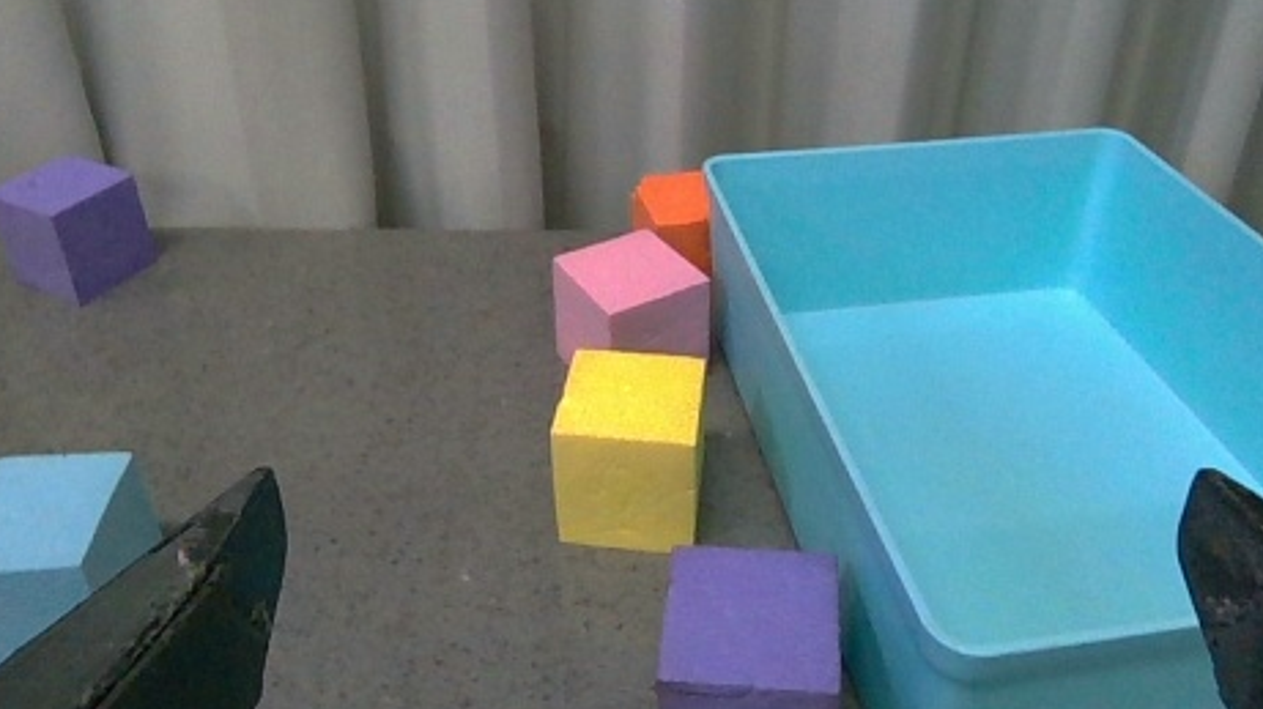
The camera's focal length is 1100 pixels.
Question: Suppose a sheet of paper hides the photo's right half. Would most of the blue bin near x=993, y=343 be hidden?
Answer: yes

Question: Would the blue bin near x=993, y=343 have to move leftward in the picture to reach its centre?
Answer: yes

